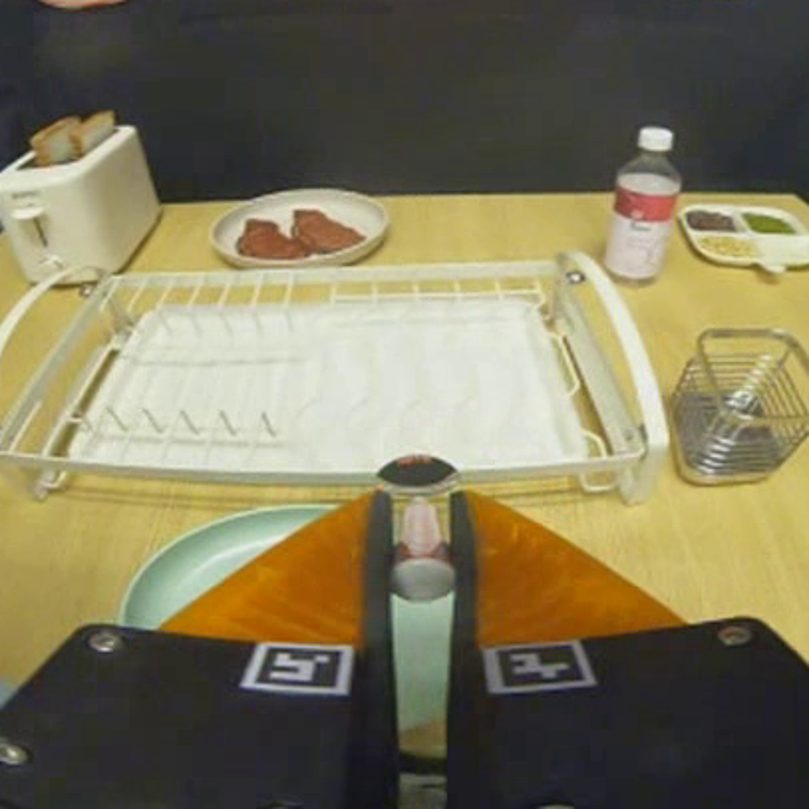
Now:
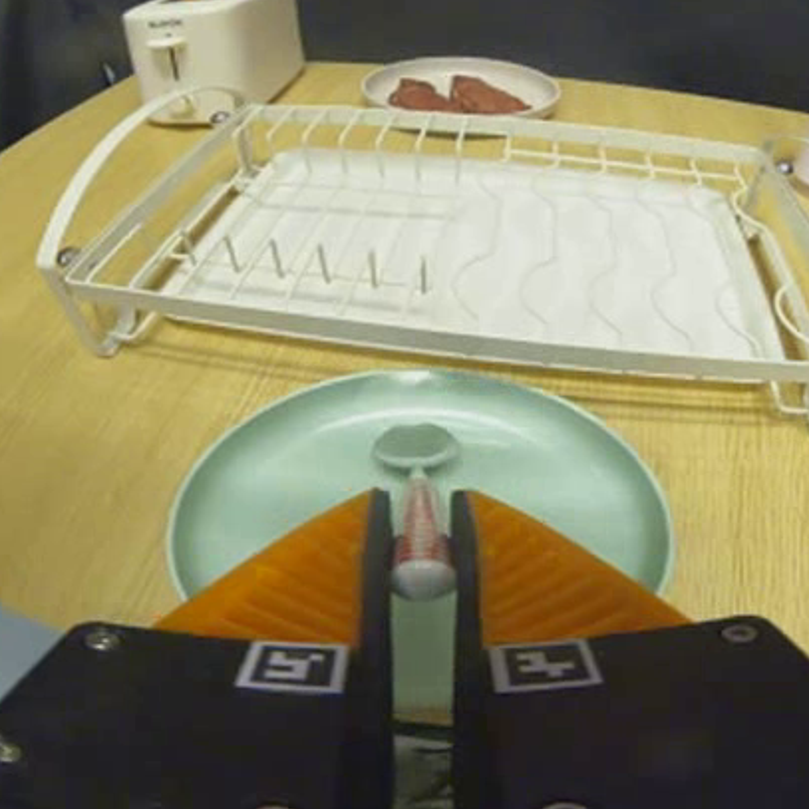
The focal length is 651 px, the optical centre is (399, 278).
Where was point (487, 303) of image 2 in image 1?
[331, 429]
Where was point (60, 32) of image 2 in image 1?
out of view
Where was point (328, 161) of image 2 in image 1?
[183, 320]
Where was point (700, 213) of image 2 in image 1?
[512, 324]
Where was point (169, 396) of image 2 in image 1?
[98, 527]
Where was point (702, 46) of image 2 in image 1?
[521, 140]
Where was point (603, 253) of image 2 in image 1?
[427, 370]
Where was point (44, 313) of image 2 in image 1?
out of view
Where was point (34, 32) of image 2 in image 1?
out of view
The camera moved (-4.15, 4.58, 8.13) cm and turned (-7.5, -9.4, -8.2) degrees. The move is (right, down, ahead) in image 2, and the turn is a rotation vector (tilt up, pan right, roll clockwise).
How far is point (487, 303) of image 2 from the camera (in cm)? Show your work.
Same point in image 1: (331, 429)
Lens distortion: too large to triangulate
Depth by eye ≈ 40.6 cm
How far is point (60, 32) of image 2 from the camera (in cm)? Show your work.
Same point in image 1: out of view, so can't triangulate
Depth by eye ≈ 85.3 cm
